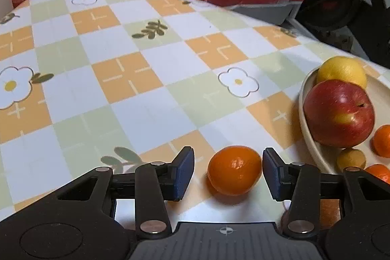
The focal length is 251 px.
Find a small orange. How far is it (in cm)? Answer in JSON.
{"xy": [234, 169], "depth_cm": 15.7}
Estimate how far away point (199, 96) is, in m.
0.231
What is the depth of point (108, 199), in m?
0.077
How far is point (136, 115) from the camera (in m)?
0.199
